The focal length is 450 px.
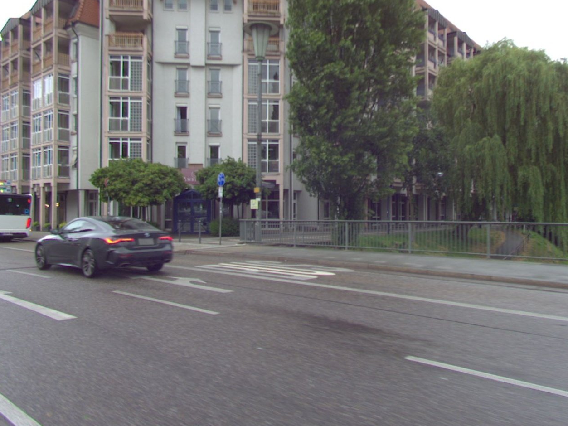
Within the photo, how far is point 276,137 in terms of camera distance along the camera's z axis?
31775mm

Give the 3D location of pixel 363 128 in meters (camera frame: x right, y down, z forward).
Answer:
(3.61, -3.73, 20.27)

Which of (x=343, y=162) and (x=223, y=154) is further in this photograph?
(x=223, y=154)

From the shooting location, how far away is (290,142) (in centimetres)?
3295

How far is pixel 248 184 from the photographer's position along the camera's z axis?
87.9 feet

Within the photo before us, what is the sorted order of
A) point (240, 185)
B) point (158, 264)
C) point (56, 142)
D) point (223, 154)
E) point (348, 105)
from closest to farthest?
point (158, 264), point (348, 105), point (240, 185), point (223, 154), point (56, 142)

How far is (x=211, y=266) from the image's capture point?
1275 centimetres

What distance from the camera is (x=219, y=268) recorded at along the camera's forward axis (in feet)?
39.5

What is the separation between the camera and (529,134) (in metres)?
29.9

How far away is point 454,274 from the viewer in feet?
33.8

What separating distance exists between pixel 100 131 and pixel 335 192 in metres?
19.1

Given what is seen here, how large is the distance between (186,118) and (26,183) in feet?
51.0

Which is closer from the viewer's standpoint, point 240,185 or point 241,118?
point 240,185

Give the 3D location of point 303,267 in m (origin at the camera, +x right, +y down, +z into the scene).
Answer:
(0.53, 1.42, 12.26)

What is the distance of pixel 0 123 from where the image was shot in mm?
47586

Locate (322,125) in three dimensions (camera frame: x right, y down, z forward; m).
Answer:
(1.71, -3.83, 20.12)

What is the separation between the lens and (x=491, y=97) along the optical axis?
3089 cm

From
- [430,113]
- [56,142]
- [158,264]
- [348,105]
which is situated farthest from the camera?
[56,142]

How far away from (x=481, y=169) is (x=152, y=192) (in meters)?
21.7

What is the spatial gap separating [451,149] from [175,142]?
1917 cm

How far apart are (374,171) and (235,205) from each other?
10.5 m

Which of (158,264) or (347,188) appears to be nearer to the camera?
(158,264)

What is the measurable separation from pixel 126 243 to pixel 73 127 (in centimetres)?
3046
